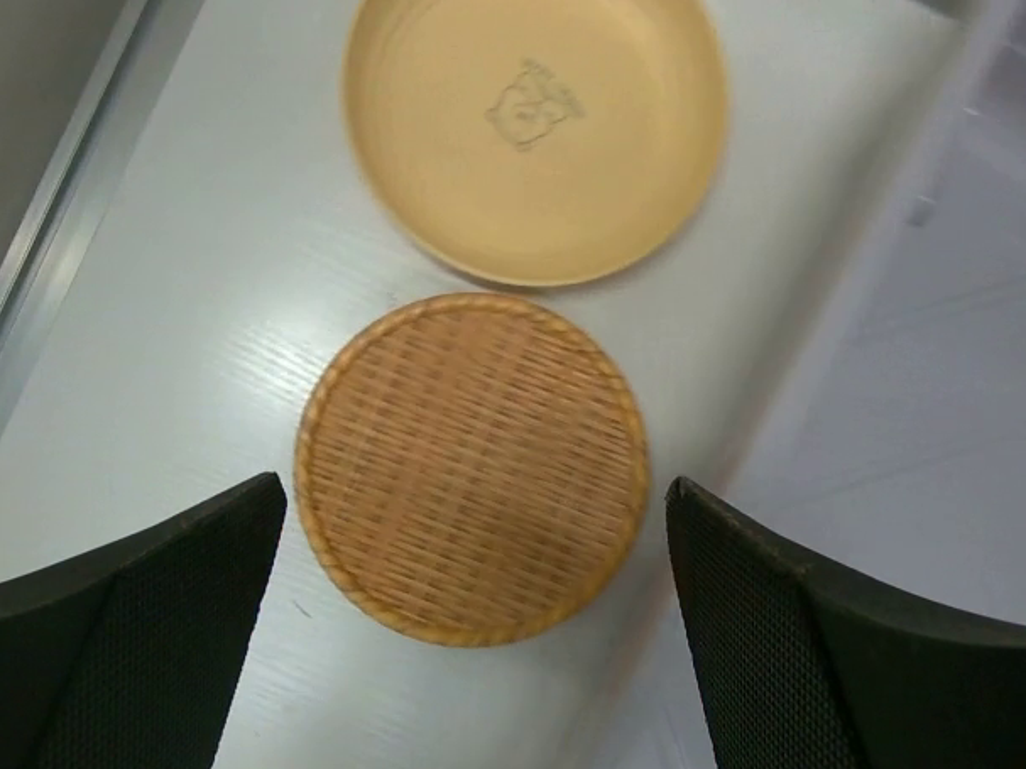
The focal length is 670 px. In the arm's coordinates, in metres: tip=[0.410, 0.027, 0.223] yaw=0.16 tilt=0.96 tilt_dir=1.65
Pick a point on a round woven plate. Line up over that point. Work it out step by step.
Round woven plate: pixel (472, 448)
Going straight down, the gripper lands at: (447, 471)
Gap right in the image ≈ 0.012 m
Gap up in the image ≈ 0.011 m
Image right, in the arm's axes = (cos(yaw), sin(yaw)) = (cos(0.16), sin(0.16)) = (0.987, 0.159)
Image up, in the arm's axes = (-sin(yaw), cos(yaw)) = (-0.159, 0.987)
Move = gap right × image right + gap up × image up = 0.012 × (0.987, 0.159) + 0.011 × (-0.159, 0.987) = (0.010, 0.013) m
New position = tip + move = (0.410, 0.027) + (0.010, 0.013) = (0.420, 0.040) m
Length of the move = √(0.010² + 0.013²) = 0.016 m
Lined up before the move (within 0.02 m)? 0.016 < 0.02, so yes
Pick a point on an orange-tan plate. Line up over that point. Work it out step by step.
Orange-tan plate: pixel (540, 139)
Going straight down, the gripper lands at: (447, 471)
Gap right in the image ≈ 0.048 m
Gap up in the image ≈ 0.180 m
Image right, in the arm's axes = (cos(yaw), sin(yaw)) = (cos(0.16), sin(0.16)) = (0.987, 0.159)
Image up, in the arm's axes = (-sin(yaw), cos(yaw)) = (-0.159, 0.987)
Move = gap right × image right + gap up × image up = 0.048 × (0.987, 0.159) + 0.180 × (-0.159, 0.987) = (0.019, 0.185) m
New position = tip + move = (0.410, 0.027) + (0.019, 0.185) = (0.429, 0.212) m
Length of the move = √(0.019² + 0.185²) = 0.186 m
Lined up before the move (within 0.02 m)? 0.186 ≥ 0.02, so no
